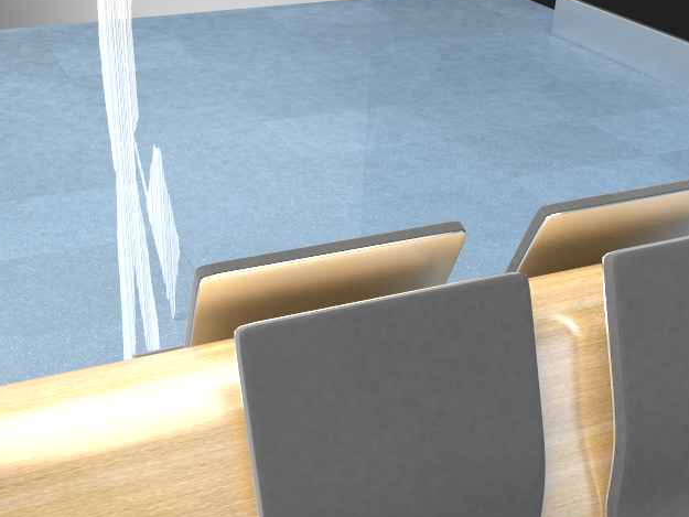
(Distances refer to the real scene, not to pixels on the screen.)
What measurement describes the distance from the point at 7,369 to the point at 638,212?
72.1 inches

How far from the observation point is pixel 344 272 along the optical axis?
1674mm

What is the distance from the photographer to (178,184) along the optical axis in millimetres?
4000

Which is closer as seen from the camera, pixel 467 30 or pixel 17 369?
pixel 17 369

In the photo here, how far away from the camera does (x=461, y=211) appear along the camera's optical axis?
3881 mm

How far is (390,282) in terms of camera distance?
1.76 metres

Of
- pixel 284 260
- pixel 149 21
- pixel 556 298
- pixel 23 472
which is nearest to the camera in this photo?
pixel 23 472

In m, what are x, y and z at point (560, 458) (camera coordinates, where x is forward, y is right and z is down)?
(1.72, 0.38, 0.35)

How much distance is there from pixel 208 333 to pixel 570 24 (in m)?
4.92

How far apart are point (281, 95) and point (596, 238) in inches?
130

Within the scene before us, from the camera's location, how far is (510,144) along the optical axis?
453 cm

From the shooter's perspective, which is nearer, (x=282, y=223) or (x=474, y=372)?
(x=474, y=372)

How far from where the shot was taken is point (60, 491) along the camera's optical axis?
4.48 ft

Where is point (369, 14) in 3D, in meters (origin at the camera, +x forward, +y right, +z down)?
(6.51, 0.16, -1.60)

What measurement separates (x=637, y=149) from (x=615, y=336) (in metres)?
3.06

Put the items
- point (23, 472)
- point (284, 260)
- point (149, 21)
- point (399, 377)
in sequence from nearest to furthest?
point (23, 472)
point (399, 377)
point (284, 260)
point (149, 21)

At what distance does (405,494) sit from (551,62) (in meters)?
4.56

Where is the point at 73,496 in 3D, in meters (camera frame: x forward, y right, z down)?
(1.38, -0.39, 0.34)

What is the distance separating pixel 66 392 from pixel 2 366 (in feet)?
5.00

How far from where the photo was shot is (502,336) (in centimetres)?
157

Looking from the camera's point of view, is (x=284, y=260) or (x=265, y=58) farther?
(x=265, y=58)

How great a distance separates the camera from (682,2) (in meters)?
5.71

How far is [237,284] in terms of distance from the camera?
1582mm
